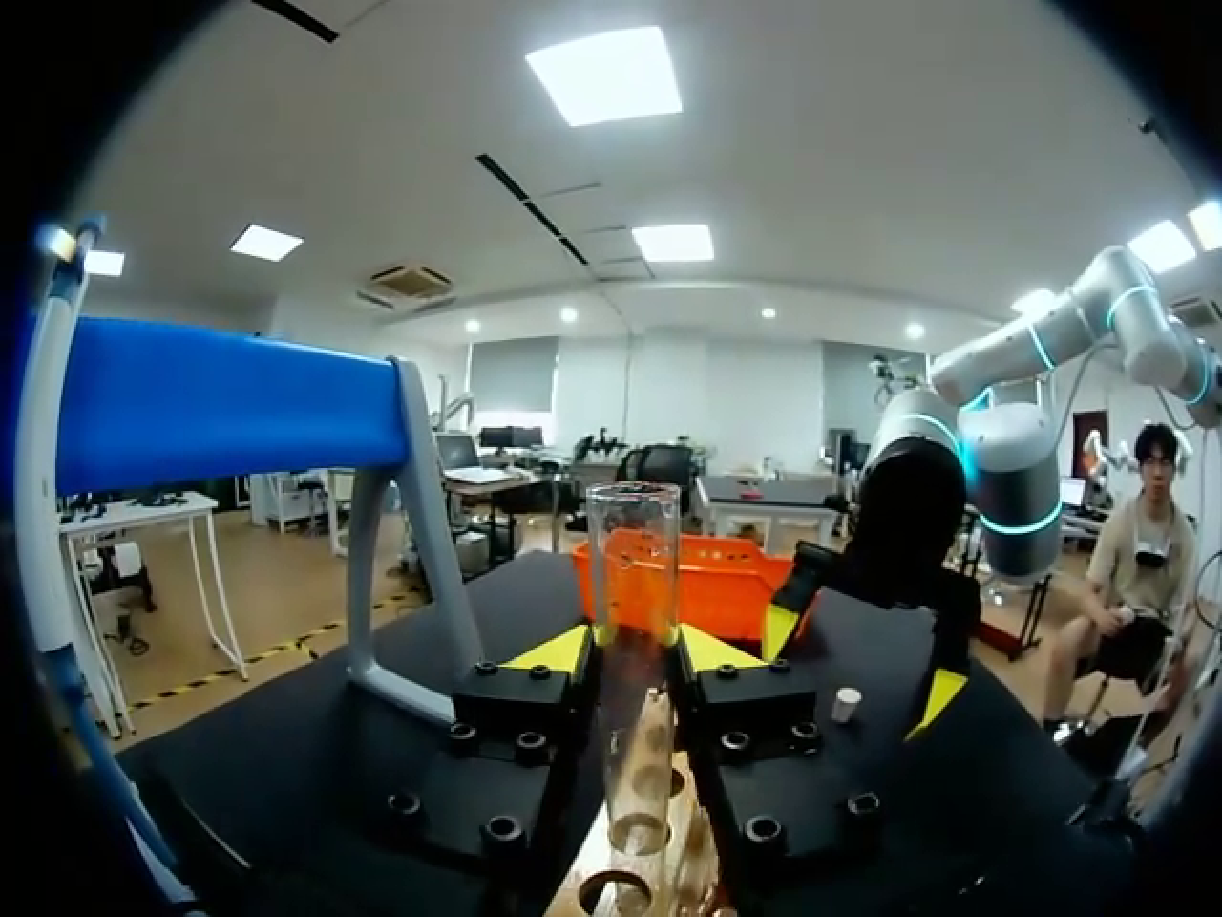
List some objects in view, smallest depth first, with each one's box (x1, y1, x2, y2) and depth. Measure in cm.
small white cap: [832, 686, 863, 724]; 26.4 cm
orange plastic basket: [571, 535, 792, 642]; 42.2 cm
white desk: [695, 476, 840, 554]; 175.3 cm
computer monitor: [435, 434, 481, 472]; 217.4 cm
laptop: [435, 434, 514, 485]; 220.1 cm
white desk: [443, 470, 559, 552]; 224.4 cm
black office chair: [632, 443, 695, 516]; 344.7 cm
computer monitor: [512, 426, 544, 449]; 558.2 cm
computer monitor: [479, 426, 516, 449]; 567.1 cm

